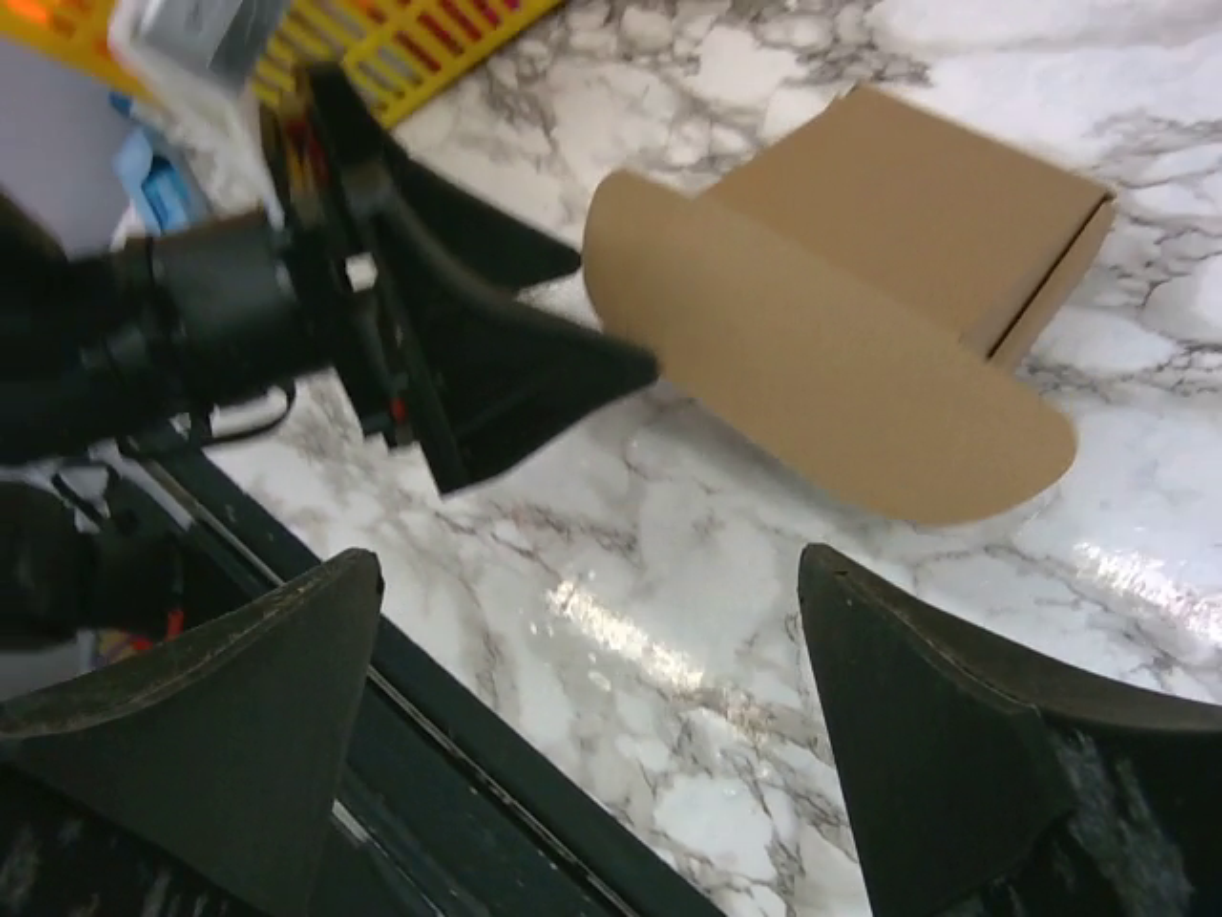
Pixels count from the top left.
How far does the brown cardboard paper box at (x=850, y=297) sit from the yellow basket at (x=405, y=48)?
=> Roughly 33.9 centimeters in a straight line.
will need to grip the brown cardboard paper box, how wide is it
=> About 16.4 centimeters across.
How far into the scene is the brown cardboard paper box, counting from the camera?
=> Roughly 23.1 centimeters from the viewpoint.
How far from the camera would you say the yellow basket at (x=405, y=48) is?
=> The depth is 43.3 centimeters.
